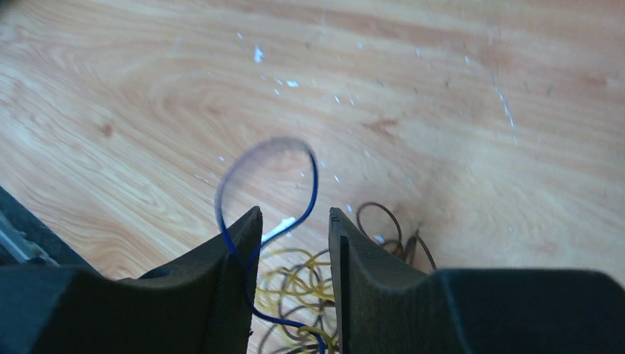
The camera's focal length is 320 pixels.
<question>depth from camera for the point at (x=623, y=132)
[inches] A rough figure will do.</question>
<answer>Somewhere near 6 in.</answer>
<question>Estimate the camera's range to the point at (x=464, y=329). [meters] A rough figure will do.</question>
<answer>It's about 0.03 m away.</answer>
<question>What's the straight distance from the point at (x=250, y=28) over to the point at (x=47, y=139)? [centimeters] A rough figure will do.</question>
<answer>approx 26 cm</answer>
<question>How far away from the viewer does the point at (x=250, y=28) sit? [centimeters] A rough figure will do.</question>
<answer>Maybe 26 cm.</answer>
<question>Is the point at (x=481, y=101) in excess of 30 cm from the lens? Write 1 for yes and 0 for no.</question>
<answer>0</answer>
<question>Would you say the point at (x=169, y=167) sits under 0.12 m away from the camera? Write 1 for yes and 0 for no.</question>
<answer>0</answer>
